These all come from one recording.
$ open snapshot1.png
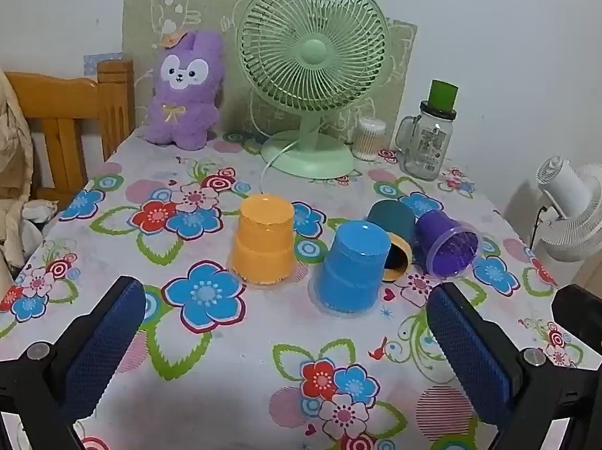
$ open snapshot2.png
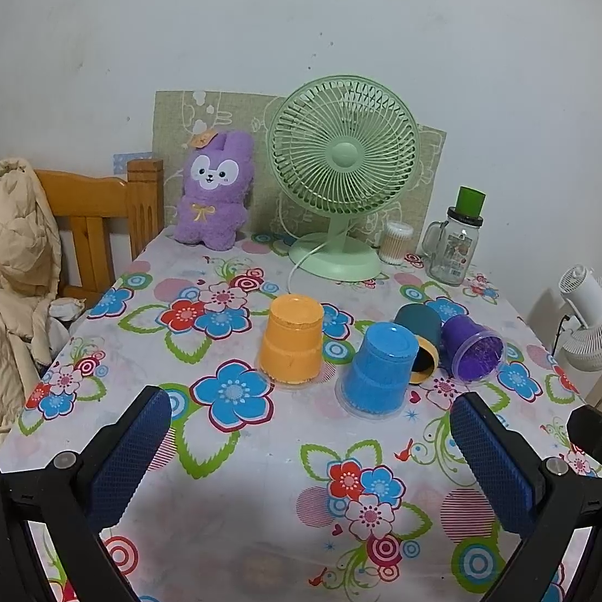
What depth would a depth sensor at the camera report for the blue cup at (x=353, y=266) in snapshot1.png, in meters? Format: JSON {"answer_m": 0.288}
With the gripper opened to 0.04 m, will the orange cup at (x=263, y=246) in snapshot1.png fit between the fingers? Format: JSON {"answer": false}
